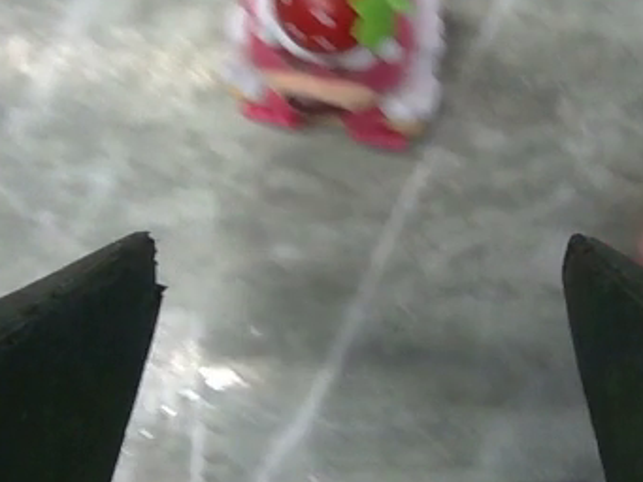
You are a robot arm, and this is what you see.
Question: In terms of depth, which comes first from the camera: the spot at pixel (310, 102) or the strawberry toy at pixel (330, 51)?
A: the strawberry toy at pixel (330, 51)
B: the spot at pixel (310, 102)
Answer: A

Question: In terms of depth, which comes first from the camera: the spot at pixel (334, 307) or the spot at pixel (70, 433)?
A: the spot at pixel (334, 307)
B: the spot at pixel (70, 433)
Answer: B

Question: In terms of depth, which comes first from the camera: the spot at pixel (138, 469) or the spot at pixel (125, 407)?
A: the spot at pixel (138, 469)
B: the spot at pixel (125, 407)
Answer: B

